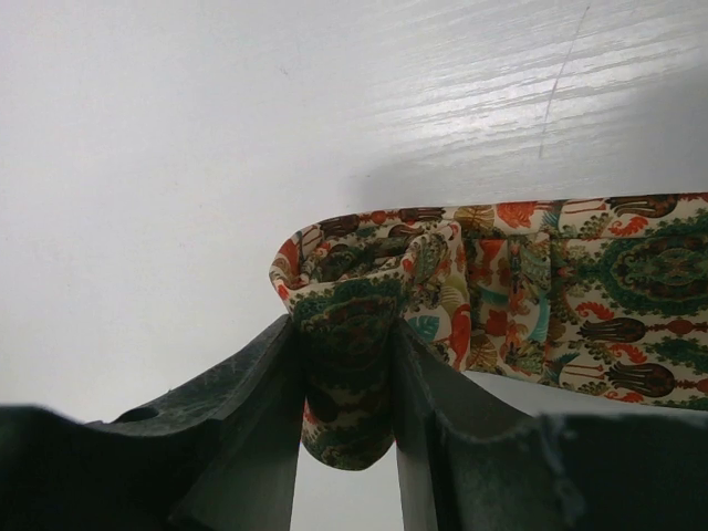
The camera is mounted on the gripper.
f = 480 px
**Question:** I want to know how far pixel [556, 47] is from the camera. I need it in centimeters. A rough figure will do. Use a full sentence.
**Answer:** The estimated depth of pixel [556, 47] from the camera is 14 cm.

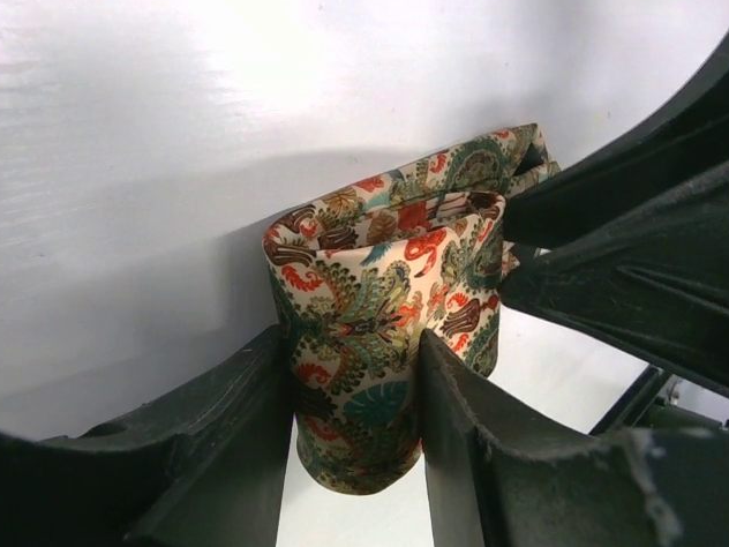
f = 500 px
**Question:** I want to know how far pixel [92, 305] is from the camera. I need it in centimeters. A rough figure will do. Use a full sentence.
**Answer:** The estimated depth of pixel [92, 305] from the camera is 12 cm.

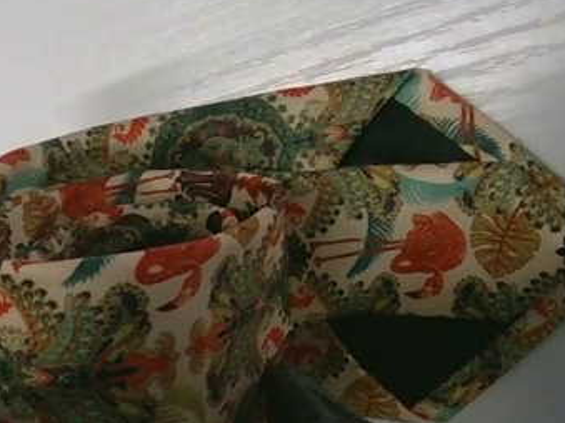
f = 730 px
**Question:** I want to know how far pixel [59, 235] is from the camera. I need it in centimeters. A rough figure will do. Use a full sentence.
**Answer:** The estimated depth of pixel [59, 235] from the camera is 14 cm.

